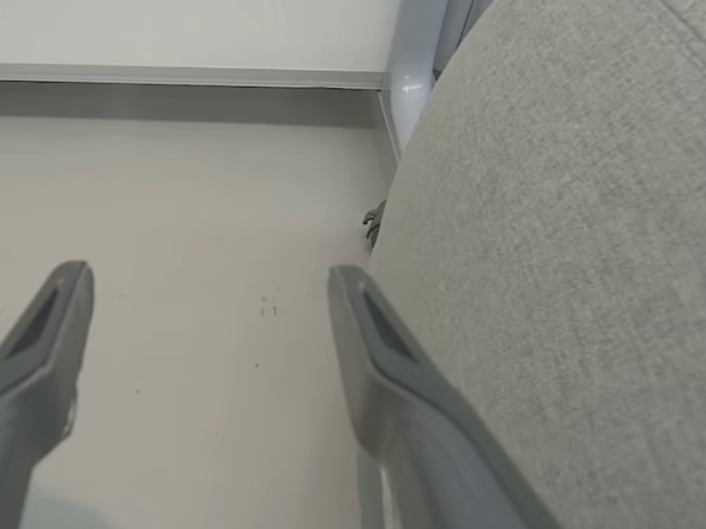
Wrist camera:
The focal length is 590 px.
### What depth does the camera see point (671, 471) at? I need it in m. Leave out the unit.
0.132

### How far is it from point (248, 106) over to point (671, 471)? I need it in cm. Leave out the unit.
59.9

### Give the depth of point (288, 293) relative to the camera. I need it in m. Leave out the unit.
0.501

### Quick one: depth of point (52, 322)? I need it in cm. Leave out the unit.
8.3

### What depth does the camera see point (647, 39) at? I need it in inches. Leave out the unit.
7.4

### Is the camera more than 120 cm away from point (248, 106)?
no

